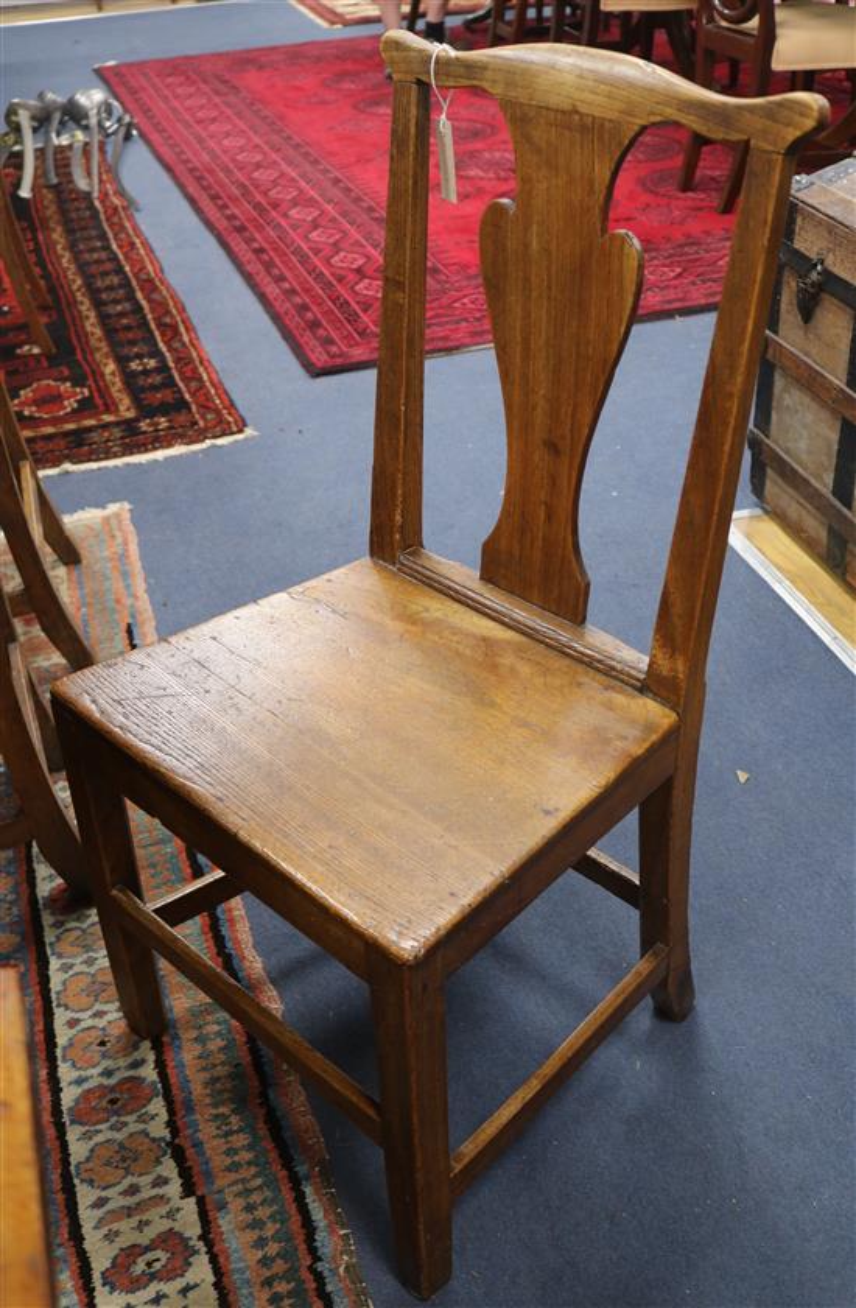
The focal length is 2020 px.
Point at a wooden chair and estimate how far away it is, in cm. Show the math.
Position in the image: (436, 659)
Edge pixels: (408, 1285), (642, 70)
Size in pixels = sqrt((642 - 408)**2 + (1285 - 70)**2) = 1237 px
True size ~ 106.5 cm
Depth = focal length * true size / size in pixels = 2020 * 106.5 / 1237 = 173.9 cm
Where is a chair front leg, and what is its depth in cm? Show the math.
Position in the image: (414, 1117)
Edge pixels: (402, 964), (427, 1297)
Size in pixels = sqrt((427 - 402)**2 + (1297 - 964)**2) = 334 px
True size ~ 27.2 cm
Depth = focal length * true size / size in pixels = 2020 * 27.2 / 334 = 164.5 cm
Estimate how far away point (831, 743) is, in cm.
241.6
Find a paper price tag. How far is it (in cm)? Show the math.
Position in the image: (444, 134)
Edge pixels: (438, 45), (450, 203)
Size in pixels = sqrt((450 - 438)**2 + (203 - 45)**2) = 158 px
True size ~ 14.3 cm
Depth = focal length * true size / size in pixels = 2020 * 14.3 / 158 = 182.8 cm
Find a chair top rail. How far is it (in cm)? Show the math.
Position in the image: (609, 91)
Edge pixels: (382, 50), (824, 125)
Size in pixels = sqrt((824 - 382)**2 + (125 - 50)**2) = 448 px
True size ~ 36.2 cm
Depth = focal length * true size / size in pixels = 2020 * 36.2 / 448 = 163.2 cm
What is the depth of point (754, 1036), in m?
2.036
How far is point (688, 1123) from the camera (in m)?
1.950
